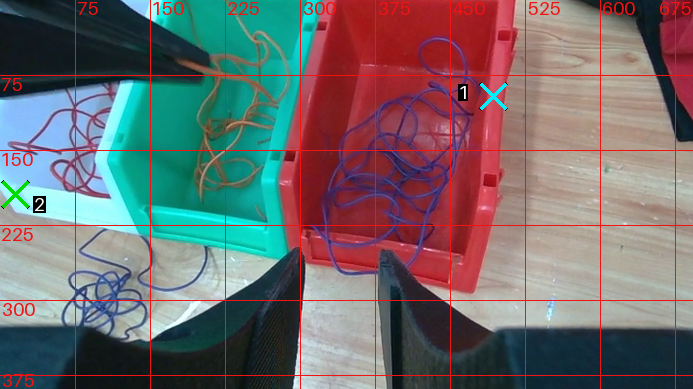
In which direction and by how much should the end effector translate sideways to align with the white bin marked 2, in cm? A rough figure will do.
left: 26
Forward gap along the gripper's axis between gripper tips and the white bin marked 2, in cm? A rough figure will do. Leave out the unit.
13
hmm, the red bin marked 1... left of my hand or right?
right
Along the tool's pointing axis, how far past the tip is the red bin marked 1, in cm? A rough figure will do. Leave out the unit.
11
